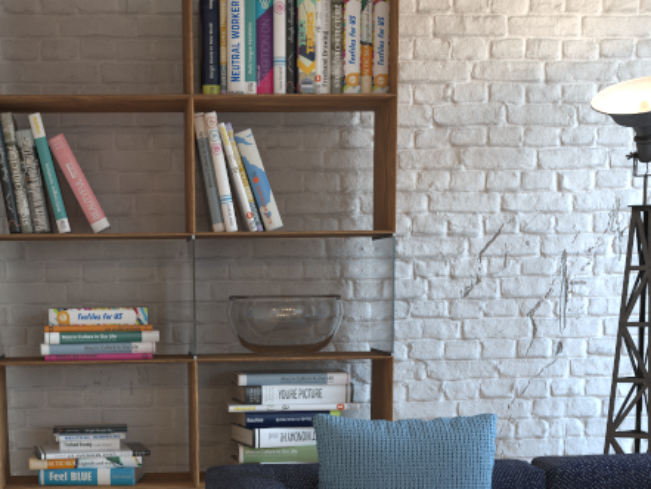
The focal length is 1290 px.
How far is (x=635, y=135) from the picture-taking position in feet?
16.1

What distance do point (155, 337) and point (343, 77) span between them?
3.38 feet

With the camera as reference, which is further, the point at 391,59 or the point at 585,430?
the point at 585,430

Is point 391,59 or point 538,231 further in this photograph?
point 538,231

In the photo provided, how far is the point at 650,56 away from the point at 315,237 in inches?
53.2

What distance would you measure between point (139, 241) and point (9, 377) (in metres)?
0.67

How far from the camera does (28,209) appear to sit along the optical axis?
426 cm

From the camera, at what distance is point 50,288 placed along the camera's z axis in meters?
4.57

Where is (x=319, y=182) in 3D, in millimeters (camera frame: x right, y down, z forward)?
(-25, -208, 4729)

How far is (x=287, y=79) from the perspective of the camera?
4386 mm

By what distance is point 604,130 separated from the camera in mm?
4892

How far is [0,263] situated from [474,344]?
1724 mm

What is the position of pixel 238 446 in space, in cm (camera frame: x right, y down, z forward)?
(-30, 70, 451)

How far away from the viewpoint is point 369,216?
4.75 metres

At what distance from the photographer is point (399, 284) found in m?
4.76

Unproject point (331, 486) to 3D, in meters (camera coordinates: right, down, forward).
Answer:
(0.02, 0.67, 3.58)

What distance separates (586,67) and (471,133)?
0.46 metres

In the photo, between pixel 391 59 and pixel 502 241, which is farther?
pixel 502 241

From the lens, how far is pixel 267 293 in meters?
4.69

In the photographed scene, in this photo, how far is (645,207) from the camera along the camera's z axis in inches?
178

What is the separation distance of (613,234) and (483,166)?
1.77 ft
